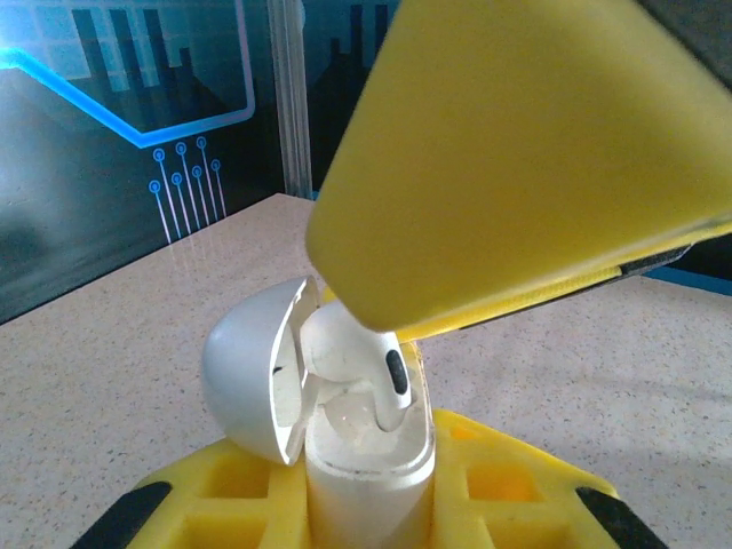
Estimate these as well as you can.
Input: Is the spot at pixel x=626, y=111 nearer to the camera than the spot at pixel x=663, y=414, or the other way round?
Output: the spot at pixel x=626, y=111
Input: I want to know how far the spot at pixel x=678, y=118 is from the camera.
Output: 3.0 cm.
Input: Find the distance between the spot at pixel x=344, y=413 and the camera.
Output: Roughly 7.2 cm.
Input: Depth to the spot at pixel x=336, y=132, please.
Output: 77.1 cm from the camera.
